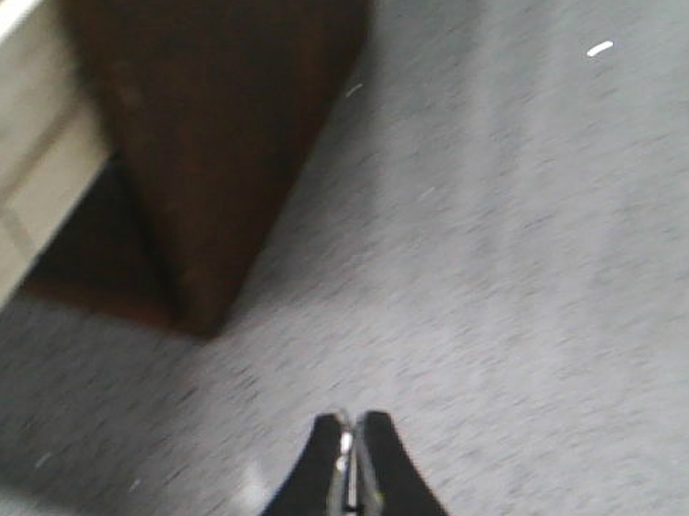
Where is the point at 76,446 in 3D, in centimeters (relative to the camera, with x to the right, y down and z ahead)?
(-11.4, 8.1, 29.8)

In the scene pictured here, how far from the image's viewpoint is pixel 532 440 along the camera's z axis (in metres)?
0.289

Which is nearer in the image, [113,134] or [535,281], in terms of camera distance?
[113,134]

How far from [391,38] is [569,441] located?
11.70 inches

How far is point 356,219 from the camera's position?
14.59 inches

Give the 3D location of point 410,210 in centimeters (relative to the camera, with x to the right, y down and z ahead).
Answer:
(3.6, -2.6, 37.3)

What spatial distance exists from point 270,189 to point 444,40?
19.3 cm

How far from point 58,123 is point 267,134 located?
129mm

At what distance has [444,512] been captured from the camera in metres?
0.083

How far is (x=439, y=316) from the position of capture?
329 mm

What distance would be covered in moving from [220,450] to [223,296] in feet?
0.230

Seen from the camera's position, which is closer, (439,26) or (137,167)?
(137,167)

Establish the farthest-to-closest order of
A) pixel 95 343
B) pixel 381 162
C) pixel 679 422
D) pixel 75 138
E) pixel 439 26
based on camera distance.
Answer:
pixel 439 26 > pixel 381 162 > pixel 95 343 > pixel 679 422 > pixel 75 138

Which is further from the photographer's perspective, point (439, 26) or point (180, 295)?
point (439, 26)

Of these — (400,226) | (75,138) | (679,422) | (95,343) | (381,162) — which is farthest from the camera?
(381,162)

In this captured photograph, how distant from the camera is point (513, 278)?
1.121 ft

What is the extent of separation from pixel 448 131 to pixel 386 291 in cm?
12.3

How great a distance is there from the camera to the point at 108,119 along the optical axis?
22.2 cm

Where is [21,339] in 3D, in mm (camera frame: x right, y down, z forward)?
(-153, 39, 334)

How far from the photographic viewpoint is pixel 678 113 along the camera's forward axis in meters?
0.410

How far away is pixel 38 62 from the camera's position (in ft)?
0.640

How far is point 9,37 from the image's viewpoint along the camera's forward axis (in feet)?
0.600

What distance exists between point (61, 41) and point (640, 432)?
26.0 cm
